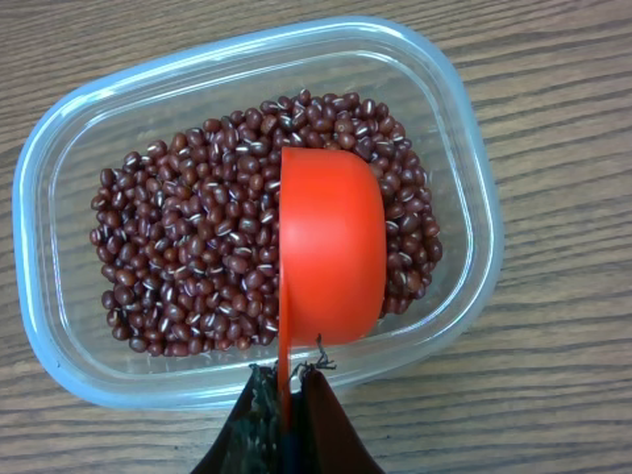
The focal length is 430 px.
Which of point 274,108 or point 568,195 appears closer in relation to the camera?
point 274,108

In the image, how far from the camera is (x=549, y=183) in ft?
0.657

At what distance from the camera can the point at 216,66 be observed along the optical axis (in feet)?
0.480

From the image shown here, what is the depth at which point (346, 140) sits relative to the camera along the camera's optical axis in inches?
6.57

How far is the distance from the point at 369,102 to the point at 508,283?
0.103m

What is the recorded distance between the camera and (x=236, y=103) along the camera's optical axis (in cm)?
16.5

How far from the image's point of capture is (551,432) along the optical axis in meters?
0.185

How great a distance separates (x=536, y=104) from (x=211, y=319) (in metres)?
0.179

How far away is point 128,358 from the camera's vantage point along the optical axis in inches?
5.99

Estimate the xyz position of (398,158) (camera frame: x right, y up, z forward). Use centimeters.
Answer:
(3.2, 3.1, 17.1)

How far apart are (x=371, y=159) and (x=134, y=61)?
153 millimetres

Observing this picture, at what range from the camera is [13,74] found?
23.8 cm

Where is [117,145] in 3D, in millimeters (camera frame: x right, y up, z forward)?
(-78, 36, 164)

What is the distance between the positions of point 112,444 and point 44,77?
20.3 centimetres

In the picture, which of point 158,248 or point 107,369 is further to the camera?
point 158,248

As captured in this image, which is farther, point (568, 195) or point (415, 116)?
point (568, 195)

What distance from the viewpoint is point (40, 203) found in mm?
146

